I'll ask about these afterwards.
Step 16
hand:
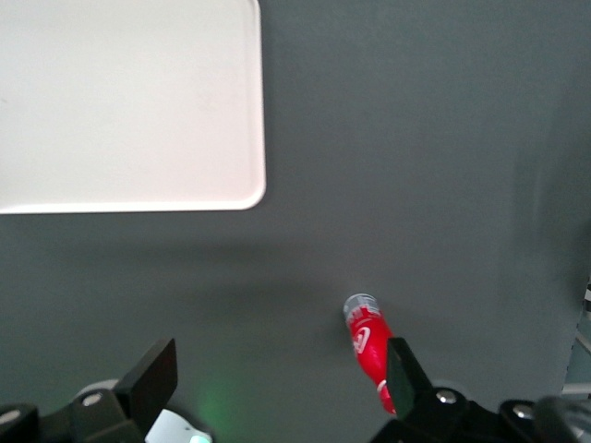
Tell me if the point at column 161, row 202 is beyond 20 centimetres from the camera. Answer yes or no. Yes.
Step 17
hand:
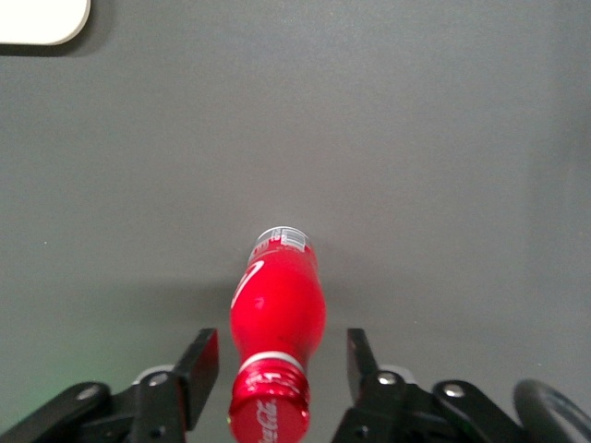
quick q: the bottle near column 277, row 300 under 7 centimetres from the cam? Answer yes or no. No.
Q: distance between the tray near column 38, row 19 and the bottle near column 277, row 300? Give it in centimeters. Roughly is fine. 26 centimetres.
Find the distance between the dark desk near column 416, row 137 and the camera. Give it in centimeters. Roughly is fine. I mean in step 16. 46 centimetres.
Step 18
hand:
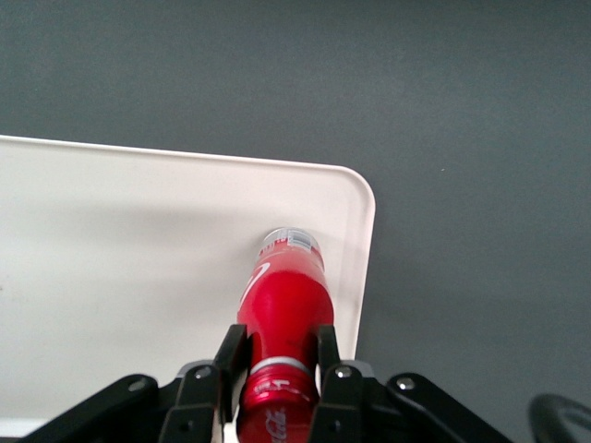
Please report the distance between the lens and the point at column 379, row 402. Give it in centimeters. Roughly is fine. 10 centimetres.
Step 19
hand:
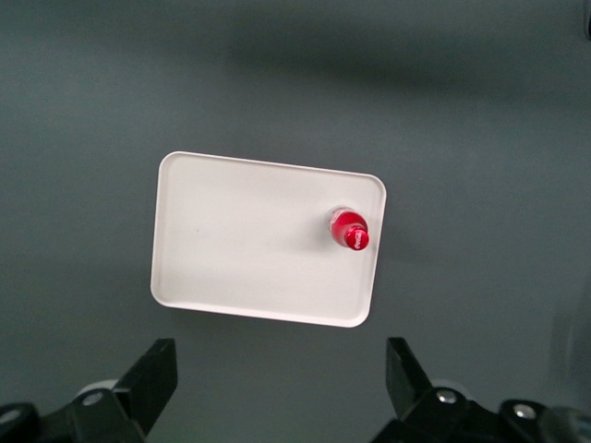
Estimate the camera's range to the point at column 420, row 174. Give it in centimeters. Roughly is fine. 60 centimetres.
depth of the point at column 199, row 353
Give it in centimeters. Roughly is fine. 63 centimetres.
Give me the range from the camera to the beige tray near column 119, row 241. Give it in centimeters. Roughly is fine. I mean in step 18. 29 centimetres.
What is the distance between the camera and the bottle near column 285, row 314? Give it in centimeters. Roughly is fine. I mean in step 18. 15 centimetres.
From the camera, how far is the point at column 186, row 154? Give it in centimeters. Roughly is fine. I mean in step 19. 59 centimetres.
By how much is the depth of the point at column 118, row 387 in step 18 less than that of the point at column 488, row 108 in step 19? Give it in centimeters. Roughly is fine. 49 centimetres.
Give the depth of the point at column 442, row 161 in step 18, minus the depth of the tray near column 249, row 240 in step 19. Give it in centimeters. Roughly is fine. -31 centimetres.
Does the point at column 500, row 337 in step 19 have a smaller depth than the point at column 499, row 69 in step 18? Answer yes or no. No.
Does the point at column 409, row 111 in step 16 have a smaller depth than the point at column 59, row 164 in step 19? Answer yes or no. Yes.
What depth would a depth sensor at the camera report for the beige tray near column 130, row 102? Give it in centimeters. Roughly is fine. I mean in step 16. 42 centimetres.
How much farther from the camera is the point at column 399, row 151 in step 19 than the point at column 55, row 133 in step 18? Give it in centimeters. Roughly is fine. 32 centimetres.
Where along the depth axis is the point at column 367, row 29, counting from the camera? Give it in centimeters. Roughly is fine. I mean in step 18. 27 centimetres.
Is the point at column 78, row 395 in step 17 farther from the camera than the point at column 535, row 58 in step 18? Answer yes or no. No.
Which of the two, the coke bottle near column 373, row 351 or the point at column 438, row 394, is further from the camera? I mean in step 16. The coke bottle near column 373, row 351.
